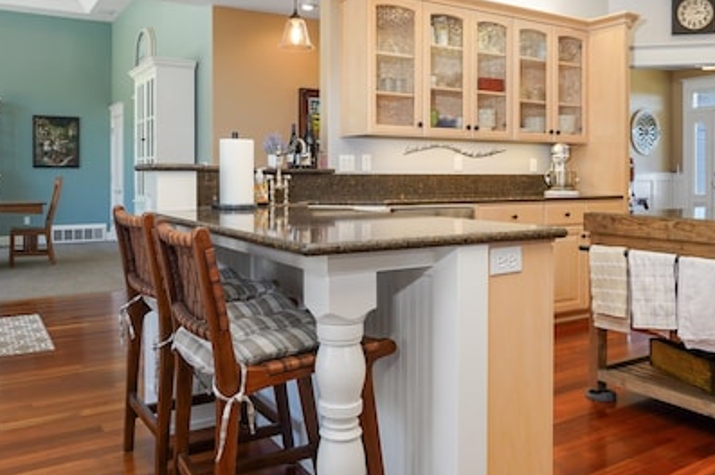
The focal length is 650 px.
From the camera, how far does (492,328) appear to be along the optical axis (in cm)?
171

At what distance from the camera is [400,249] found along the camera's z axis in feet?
5.06

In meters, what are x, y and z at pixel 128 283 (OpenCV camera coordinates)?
(-0.82, 0.16, 2.38)

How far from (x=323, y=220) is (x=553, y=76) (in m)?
3.32

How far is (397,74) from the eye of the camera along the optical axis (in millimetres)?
4177

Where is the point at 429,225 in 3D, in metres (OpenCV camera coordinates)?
(0.20, -0.04, 1.84)

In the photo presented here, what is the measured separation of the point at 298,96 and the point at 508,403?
17.1ft

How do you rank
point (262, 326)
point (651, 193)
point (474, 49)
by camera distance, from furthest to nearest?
point (651, 193)
point (474, 49)
point (262, 326)

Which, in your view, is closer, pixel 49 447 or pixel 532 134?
pixel 49 447

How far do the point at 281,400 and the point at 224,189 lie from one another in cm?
86

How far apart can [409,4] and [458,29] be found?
454 millimetres

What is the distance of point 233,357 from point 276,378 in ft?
0.39

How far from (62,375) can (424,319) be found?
8.11 ft

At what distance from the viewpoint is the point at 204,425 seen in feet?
8.94

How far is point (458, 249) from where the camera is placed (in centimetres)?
163

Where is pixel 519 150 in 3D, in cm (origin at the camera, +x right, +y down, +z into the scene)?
(127, -69, 506)

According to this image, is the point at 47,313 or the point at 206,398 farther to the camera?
the point at 47,313

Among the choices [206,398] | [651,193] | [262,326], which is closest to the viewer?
[262,326]

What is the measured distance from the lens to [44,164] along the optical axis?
31.3 ft

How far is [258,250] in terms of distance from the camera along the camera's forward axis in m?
1.78

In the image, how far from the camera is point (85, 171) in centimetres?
980

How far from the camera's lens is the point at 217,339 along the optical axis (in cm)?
154

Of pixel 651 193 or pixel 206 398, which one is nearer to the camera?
pixel 206 398
